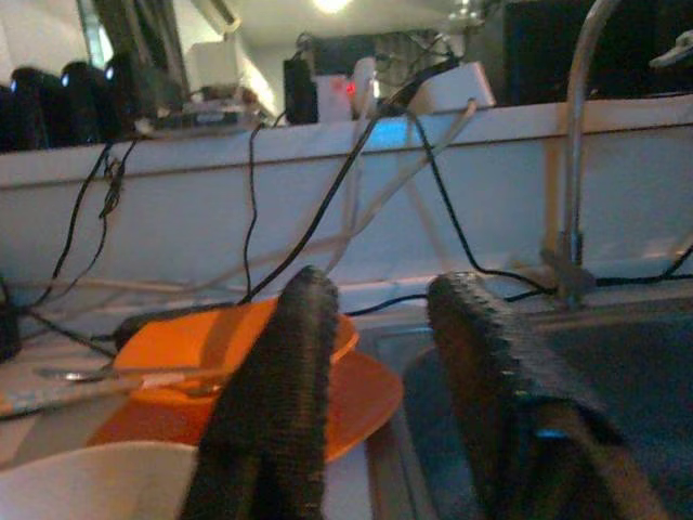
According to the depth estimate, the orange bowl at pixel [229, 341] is 40.4cm from the camera.
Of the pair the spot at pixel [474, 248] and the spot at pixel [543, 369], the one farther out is the spot at pixel [474, 248].
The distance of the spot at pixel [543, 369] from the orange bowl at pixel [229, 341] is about 37.2cm.
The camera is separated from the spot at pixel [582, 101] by 45.4cm.
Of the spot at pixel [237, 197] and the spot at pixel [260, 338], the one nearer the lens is the spot at pixel [260, 338].
